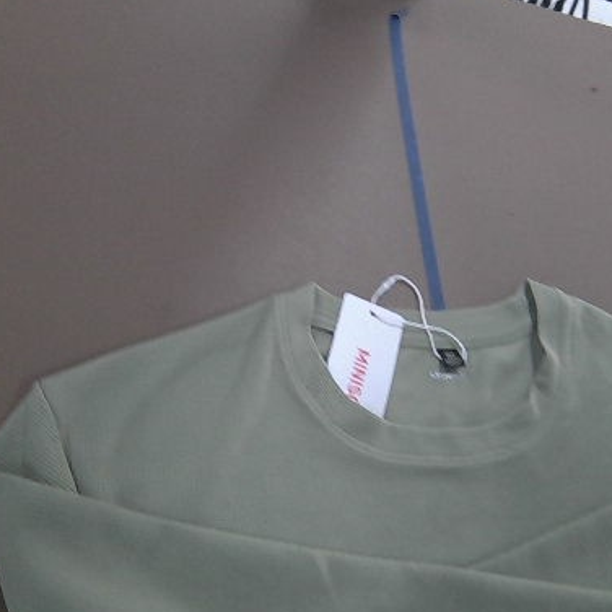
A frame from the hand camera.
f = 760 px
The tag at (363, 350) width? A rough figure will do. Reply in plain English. Around 41 mm, I'd say.
